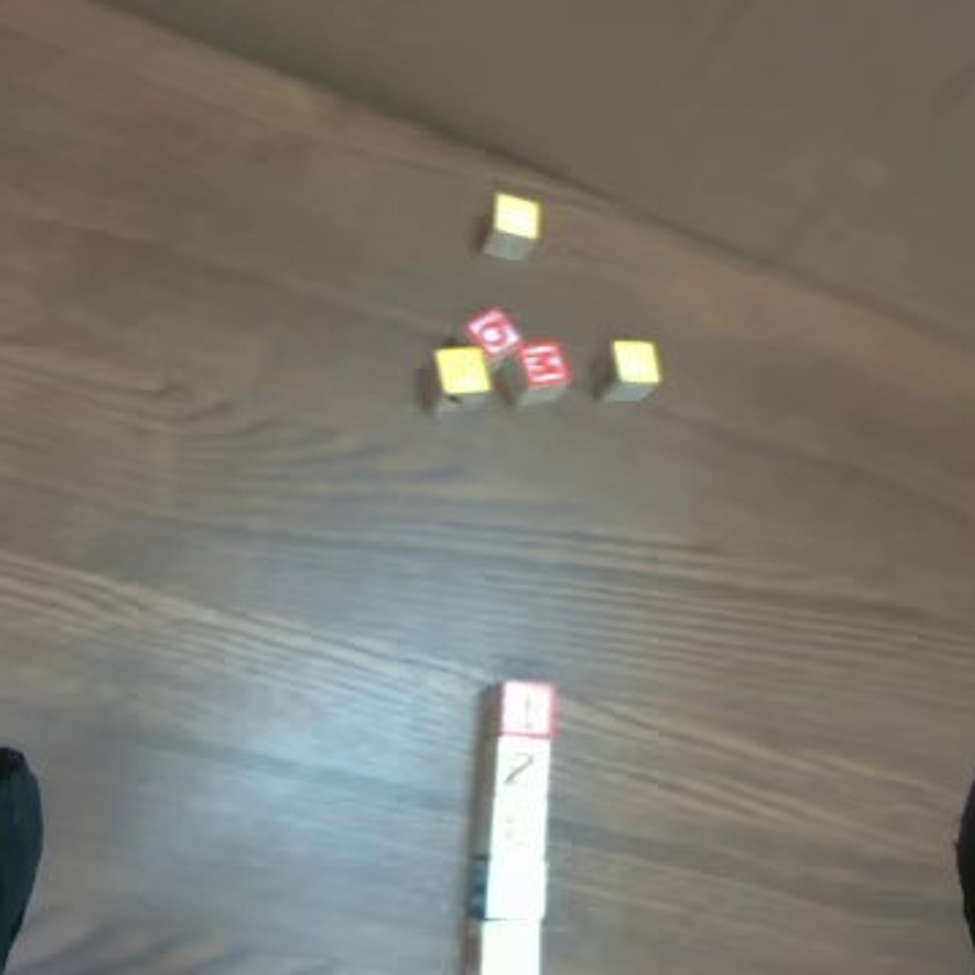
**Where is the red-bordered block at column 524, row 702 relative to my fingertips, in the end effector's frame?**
1.9 cm to the right, then 24.7 cm down, then 31.4 cm forward

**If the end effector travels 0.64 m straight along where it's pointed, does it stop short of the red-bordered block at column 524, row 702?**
No

